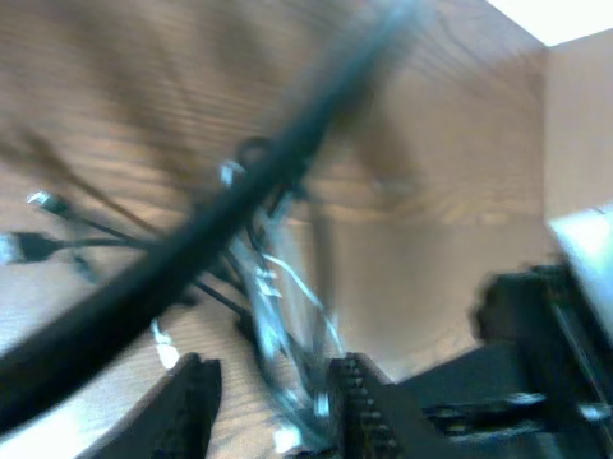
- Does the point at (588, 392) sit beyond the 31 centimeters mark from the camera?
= no
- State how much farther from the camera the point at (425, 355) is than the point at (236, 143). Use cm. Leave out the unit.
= 21.5
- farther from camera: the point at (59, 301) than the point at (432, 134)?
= no
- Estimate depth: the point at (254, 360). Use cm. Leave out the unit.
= 37.1
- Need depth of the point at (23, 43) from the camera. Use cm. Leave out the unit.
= 24.1
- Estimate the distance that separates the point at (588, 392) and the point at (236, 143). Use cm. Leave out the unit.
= 29.4
